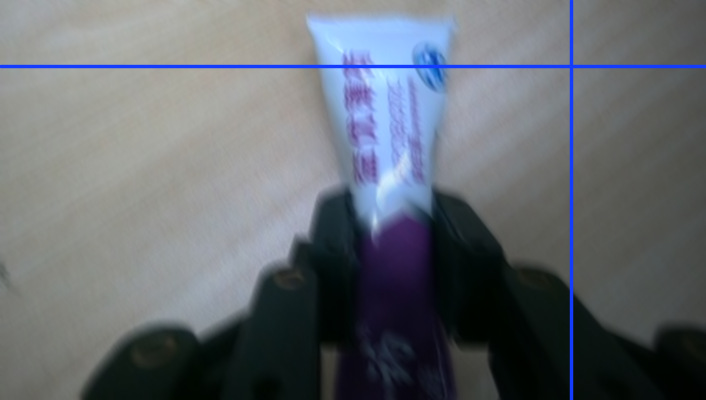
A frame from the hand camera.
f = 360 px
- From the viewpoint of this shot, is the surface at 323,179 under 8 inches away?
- Yes
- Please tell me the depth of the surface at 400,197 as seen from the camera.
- About 3.4 inches
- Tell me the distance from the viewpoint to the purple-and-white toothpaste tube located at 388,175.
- About 3.5 inches
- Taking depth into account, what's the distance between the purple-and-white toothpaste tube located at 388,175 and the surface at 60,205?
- About 4.5 inches
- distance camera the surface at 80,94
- About 5.0 inches
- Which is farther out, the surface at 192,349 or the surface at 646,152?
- The surface at 646,152
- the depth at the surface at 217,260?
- About 4.6 inches
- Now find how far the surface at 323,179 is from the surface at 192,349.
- About 2.8 inches
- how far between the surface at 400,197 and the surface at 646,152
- About 3.5 inches
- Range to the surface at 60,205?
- About 4.8 inches
